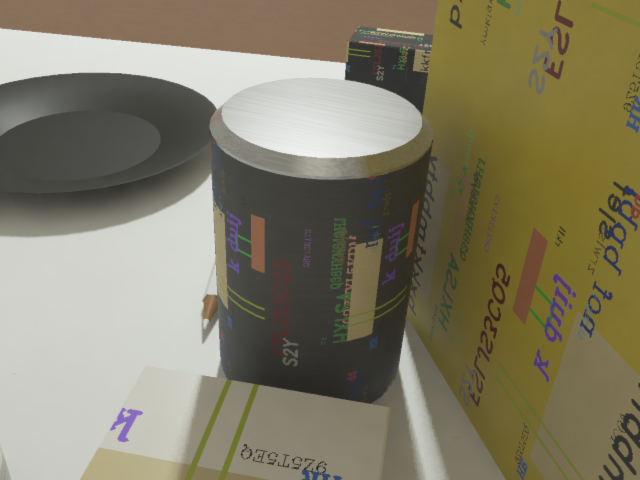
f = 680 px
From where the picture was taken, the can seen at (x=316, y=233) is about 0.206 m away.
The distance between the lens and the plate seen at (x=96, y=130) is 0.452 m.
The spot at (x=434, y=170) is at a depth of 0.263 m.
